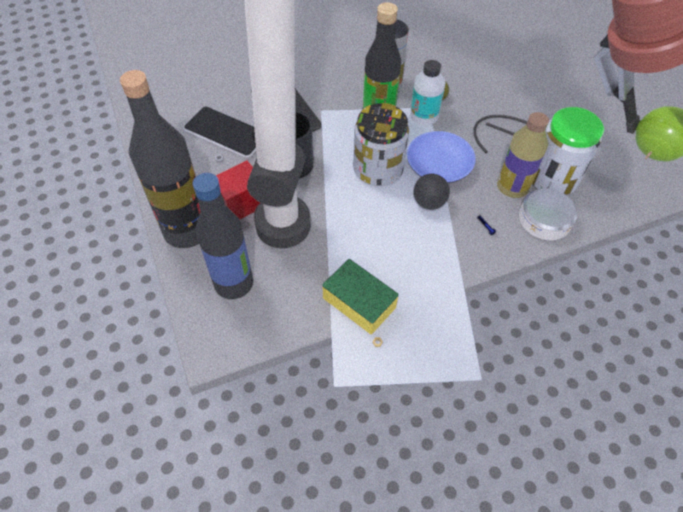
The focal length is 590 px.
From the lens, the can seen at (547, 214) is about 92.2 cm away.
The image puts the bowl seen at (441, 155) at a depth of 103.0 cm.
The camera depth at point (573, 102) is 111.5 cm.
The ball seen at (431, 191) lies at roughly 92.2 cm from the camera.
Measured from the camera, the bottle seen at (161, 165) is 76.6 cm away.
